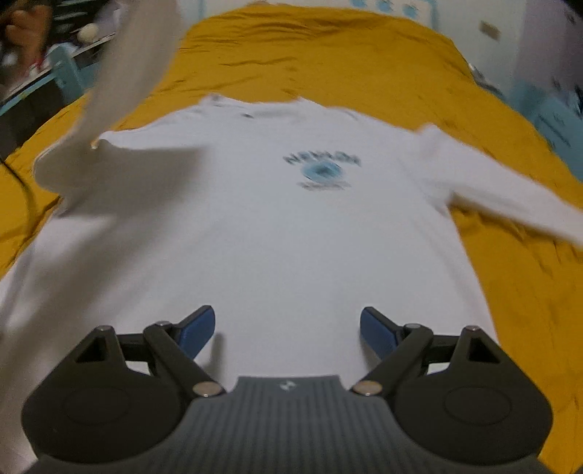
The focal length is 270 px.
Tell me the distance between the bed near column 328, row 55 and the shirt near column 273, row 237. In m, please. 0.98 m
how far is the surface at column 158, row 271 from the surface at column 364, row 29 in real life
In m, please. 1.54 m
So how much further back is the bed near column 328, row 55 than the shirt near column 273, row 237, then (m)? 0.64 m
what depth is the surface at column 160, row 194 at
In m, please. 0.27 m
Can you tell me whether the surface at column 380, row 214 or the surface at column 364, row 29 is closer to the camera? The surface at column 380, row 214
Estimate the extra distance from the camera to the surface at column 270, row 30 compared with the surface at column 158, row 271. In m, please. 0.89 m
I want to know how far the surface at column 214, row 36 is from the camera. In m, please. 1.08 m
